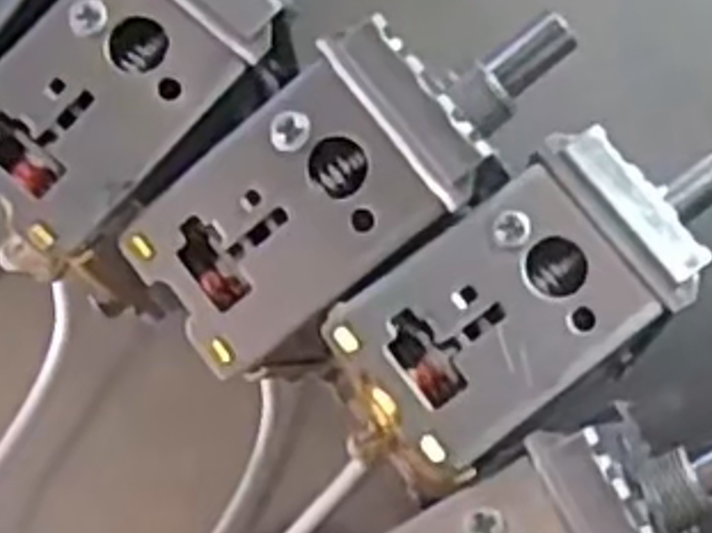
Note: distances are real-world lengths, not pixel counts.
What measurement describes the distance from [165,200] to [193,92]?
1.2 cm

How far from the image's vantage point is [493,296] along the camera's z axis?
146mm

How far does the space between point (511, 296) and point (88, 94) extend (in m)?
0.052

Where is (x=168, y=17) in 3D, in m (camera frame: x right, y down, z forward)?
(-0.021, -0.028, 0.153)

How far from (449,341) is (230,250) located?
0.026 m

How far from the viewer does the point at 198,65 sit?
0.152 metres

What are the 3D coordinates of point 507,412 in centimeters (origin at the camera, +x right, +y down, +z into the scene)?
(1.6, 1.5, 14.3)

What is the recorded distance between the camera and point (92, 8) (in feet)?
0.503

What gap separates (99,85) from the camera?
0.500 ft

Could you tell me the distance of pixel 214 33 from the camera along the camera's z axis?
0.151 meters

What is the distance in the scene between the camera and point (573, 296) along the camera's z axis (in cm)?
14.6

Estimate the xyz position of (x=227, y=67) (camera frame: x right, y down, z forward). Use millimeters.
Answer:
(-14, -22, 151)

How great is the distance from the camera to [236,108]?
0.498 feet

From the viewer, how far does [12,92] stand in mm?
152

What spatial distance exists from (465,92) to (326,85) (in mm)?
19

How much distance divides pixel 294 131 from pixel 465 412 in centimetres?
3.6

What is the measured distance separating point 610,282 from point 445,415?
0.076ft

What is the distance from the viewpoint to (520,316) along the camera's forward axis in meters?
0.146
